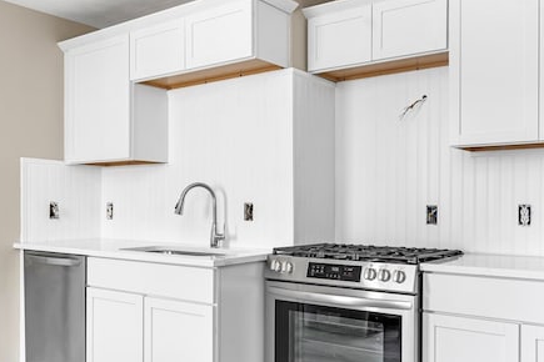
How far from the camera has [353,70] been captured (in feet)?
10.6

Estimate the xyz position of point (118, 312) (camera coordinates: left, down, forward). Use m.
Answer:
(0.85, 0.73, 3.08)

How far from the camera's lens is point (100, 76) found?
373 centimetres

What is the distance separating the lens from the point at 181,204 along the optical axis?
3378 millimetres

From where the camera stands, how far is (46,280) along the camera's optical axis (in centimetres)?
347

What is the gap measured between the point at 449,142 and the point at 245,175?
116 cm

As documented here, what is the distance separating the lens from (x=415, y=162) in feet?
10.4

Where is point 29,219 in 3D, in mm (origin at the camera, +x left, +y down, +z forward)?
(1616, 253, 3725)

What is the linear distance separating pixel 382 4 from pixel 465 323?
5.46 ft

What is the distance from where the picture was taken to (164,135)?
3792 mm

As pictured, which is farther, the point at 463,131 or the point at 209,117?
the point at 209,117

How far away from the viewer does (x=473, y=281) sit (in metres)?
2.39

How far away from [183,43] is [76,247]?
1.37 metres

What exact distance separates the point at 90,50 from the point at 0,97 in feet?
2.16

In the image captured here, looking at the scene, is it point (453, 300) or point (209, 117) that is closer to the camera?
point (453, 300)

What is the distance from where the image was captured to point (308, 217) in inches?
127

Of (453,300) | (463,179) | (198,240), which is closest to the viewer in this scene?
(453,300)

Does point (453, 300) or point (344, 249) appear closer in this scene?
point (453, 300)

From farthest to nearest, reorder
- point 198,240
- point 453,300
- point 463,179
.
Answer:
point 198,240
point 463,179
point 453,300

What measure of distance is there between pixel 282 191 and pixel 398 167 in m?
0.67

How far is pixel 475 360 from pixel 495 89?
4.00ft

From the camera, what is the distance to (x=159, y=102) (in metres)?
3.76

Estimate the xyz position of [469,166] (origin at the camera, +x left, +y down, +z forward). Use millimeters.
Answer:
(-1026, -73, 3030)
